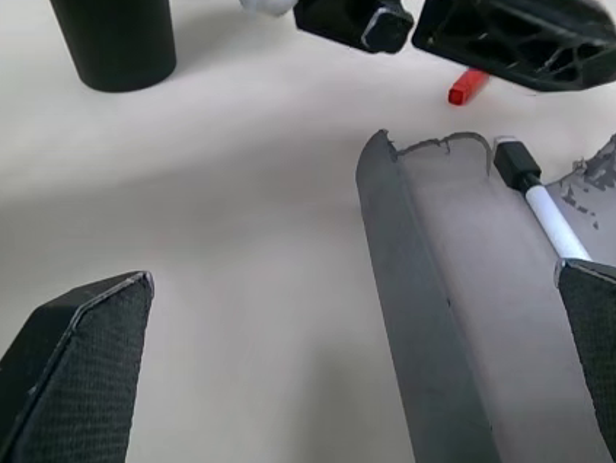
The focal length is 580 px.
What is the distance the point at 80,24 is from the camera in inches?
12.18

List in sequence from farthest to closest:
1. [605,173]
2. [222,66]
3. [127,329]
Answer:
[222,66] > [605,173] > [127,329]

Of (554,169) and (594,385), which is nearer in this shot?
(594,385)

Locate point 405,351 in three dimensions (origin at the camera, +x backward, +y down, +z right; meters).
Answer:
(-0.188, 0.039, 0.032)

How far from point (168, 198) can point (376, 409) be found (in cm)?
13.7

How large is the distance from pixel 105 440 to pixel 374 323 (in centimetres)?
13.9

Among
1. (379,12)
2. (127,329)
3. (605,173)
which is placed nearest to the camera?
(127,329)

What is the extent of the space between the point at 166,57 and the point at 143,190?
113 millimetres

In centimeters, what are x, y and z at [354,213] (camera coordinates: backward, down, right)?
(-24.9, -0.8, 2.0)

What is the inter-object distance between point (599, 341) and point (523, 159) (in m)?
0.17

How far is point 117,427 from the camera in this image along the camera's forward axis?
82 mm

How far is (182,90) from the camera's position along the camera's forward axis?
336 millimetres

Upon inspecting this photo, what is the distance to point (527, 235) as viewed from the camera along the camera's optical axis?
0.23m

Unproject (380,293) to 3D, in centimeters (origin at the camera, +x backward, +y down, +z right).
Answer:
(-21.4, 2.3, 2.7)

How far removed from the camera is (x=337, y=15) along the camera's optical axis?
0.18 m

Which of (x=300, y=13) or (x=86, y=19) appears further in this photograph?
(x=86, y=19)

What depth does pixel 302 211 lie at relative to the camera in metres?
0.25

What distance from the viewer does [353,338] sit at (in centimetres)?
20.1

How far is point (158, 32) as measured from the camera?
329mm

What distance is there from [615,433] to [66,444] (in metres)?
0.08

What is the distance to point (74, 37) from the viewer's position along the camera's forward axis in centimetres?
31.9

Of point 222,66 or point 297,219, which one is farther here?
point 222,66

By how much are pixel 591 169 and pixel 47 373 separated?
0.24 metres
